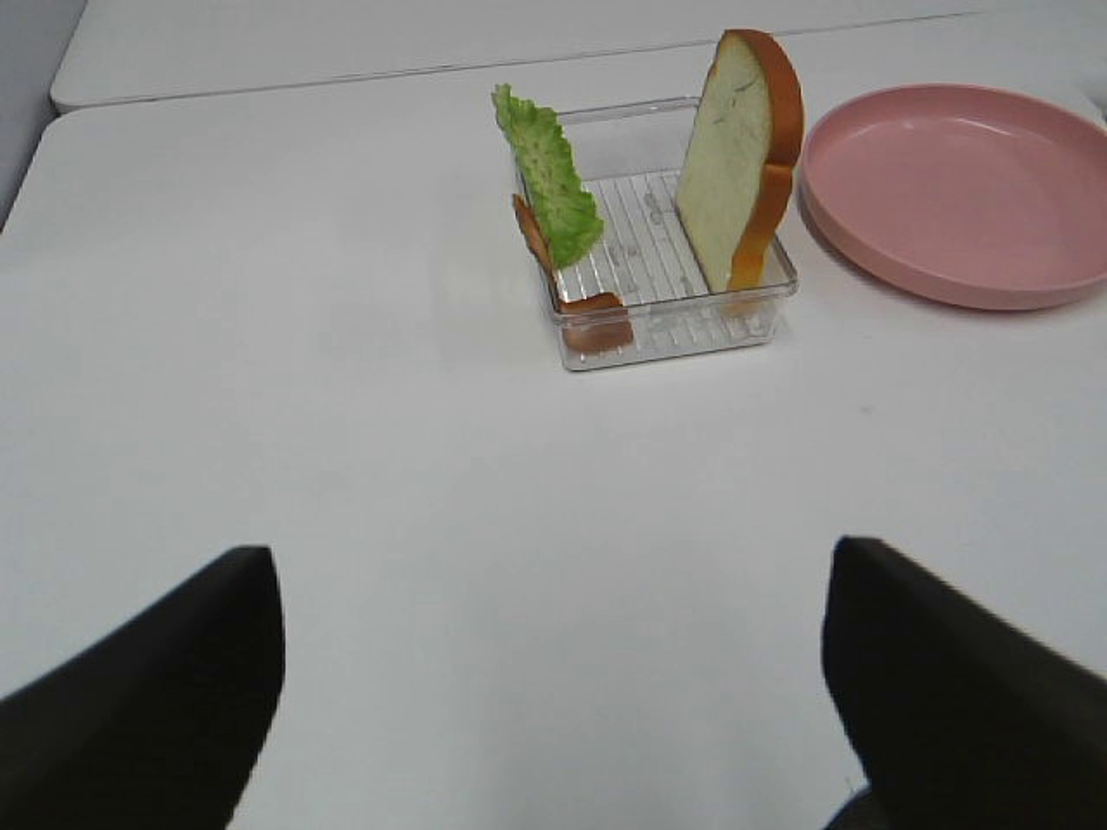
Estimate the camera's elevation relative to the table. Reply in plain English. The camera is at 359 millimetres.
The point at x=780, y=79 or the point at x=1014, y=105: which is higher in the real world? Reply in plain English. It's the point at x=780, y=79.
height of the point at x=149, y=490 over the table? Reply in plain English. It's 0 millimetres up.
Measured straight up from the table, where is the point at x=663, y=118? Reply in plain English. Its height is 41 millimetres.
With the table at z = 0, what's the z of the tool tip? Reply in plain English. The tips are 248 millimetres up.
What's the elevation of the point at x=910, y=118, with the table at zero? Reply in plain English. Its height is 15 millimetres.
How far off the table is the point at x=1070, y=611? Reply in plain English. Its height is 0 millimetres.
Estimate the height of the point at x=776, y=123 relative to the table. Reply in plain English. Its height is 122 millimetres.
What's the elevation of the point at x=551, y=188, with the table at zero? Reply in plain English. It's 58 millimetres up.
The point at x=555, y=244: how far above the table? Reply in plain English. Its height is 25 millimetres.
